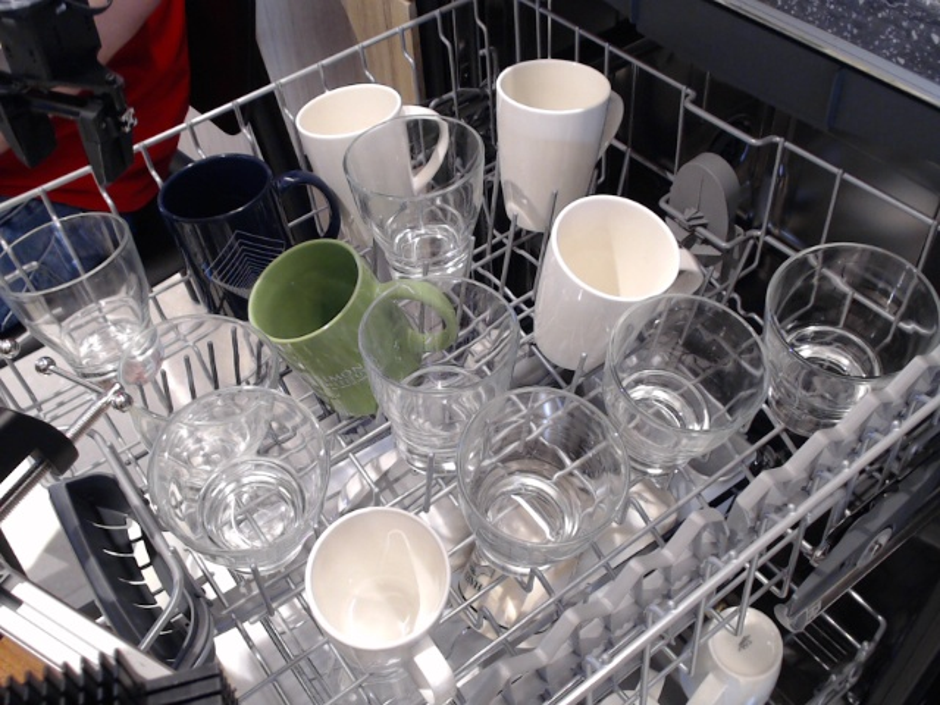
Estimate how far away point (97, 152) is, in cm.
52.7
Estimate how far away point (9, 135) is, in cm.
55.4
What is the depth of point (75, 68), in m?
0.52
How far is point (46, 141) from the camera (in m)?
0.58
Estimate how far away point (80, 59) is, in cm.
52.5
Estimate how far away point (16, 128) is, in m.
0.55
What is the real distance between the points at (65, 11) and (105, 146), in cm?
7.6
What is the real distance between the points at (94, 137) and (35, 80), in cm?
4.4
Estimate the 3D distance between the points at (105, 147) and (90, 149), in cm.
0.8
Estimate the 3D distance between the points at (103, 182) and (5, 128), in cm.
7.1
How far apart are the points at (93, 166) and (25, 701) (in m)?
0.40
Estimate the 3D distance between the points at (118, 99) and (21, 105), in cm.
7.7
